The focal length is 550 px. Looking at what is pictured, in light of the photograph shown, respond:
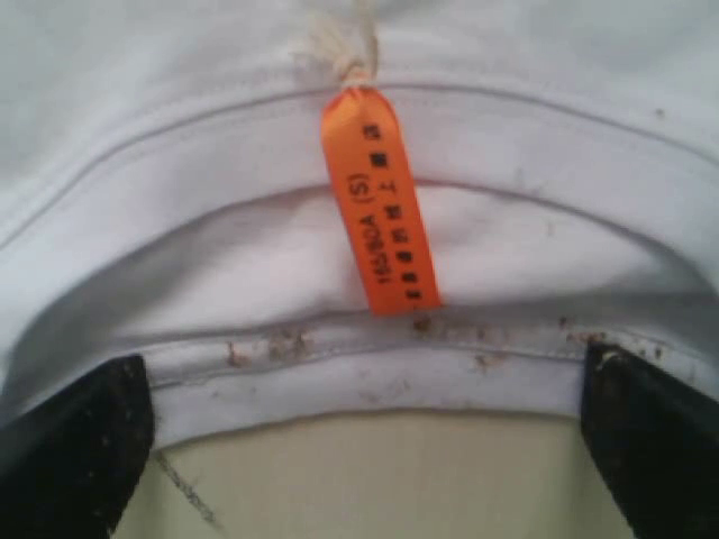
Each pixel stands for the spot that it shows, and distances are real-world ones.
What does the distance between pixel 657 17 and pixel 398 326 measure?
0.261ft

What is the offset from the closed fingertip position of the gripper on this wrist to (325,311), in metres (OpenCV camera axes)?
(-0.009, -0.017, 0.000)

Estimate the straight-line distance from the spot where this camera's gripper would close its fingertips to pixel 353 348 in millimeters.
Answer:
10

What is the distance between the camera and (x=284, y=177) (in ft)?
0.37

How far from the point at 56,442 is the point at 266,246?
0.05m

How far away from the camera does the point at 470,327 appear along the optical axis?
122 millimetres

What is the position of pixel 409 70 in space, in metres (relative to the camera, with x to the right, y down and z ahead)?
(0.010, -0.034, 0.108)

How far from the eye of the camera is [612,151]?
113 millimetres

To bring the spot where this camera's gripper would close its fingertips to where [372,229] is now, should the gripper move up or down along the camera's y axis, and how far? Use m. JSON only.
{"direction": "up", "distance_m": 0.035}

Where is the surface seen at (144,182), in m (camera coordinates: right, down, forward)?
(-0.042, -0.012, 0.110)

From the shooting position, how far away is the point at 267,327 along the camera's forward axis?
12.2cm

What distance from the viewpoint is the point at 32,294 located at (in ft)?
0.37

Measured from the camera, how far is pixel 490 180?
11.4 cm

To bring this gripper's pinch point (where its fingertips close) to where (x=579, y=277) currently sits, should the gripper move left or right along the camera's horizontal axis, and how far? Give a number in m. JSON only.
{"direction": "right", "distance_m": 0.045}

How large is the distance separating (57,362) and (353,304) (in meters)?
0.07

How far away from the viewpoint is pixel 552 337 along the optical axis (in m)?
0.12

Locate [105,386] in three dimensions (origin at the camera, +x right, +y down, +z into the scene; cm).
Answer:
(-4.6, 2.6, 10.2)

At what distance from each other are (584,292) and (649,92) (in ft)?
0.14

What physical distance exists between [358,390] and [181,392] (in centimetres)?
4.0

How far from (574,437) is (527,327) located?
33 millimetres

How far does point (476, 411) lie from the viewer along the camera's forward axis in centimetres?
13.1

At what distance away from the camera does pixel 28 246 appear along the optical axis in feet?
0.37
